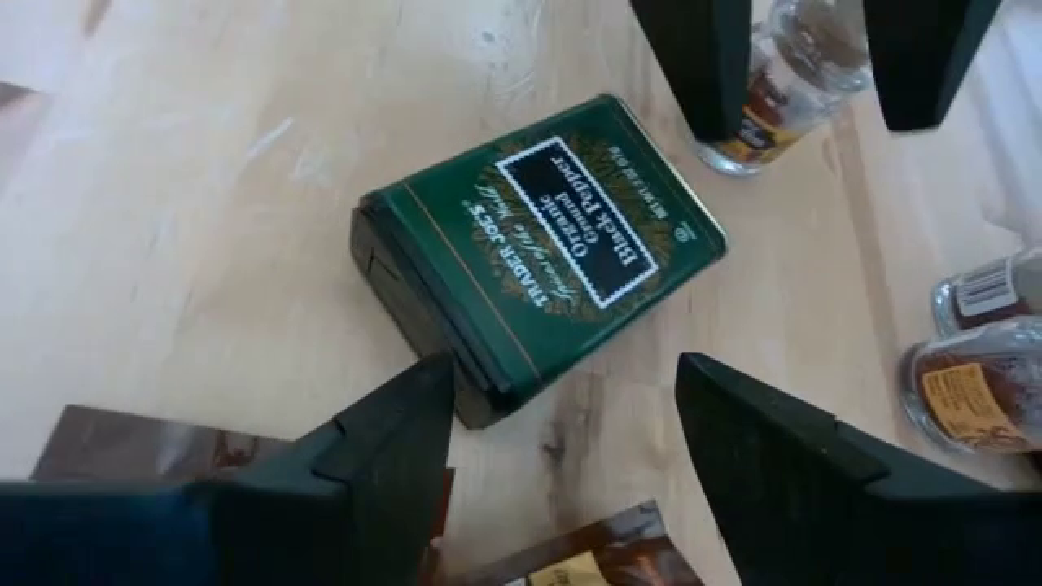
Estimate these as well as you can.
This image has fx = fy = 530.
If you start at the small jar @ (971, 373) and move toward the green tin @ (529, 243) in the picture, do you go down or up?
A: up
B: down
A
In terms of the image's left and right, which way does the green tin @ (529, 243) go to reach the small jar?
A: right
B: left
A
Is the green tin @ (529, 243) too wide to be grasped by fingers that can open only to 3 centimeters?
A: Yes
B: No
A
